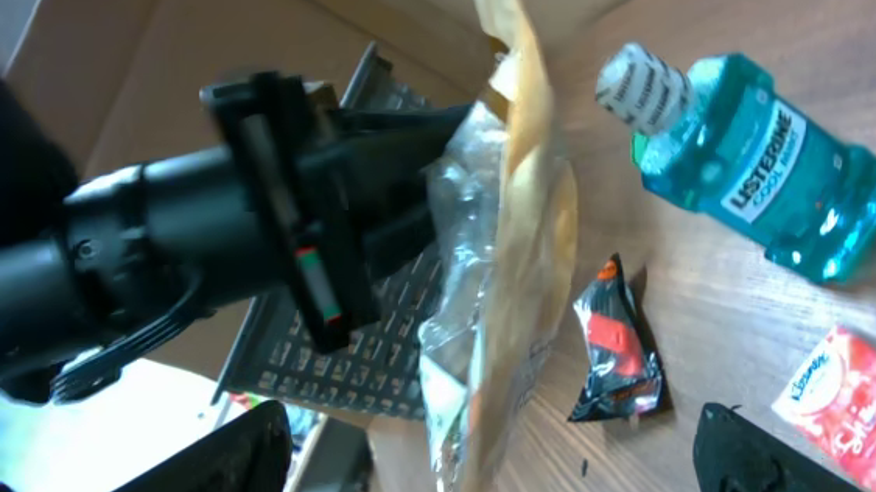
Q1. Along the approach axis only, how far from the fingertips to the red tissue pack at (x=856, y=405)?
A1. 3.9 inches.

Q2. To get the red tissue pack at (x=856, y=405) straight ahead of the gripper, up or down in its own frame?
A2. Down.

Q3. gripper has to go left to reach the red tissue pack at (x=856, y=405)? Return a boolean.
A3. False

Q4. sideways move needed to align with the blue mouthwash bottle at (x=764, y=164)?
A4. Right: 5.2 inches.

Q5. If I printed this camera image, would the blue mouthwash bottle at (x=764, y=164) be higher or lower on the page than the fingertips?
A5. Higher.

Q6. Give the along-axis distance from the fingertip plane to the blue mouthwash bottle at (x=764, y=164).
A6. 6.6 inches.

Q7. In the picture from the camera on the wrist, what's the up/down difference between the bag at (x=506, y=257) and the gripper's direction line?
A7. Up: 0.4 inches.

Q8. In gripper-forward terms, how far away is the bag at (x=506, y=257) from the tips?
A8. 1.9 inches.

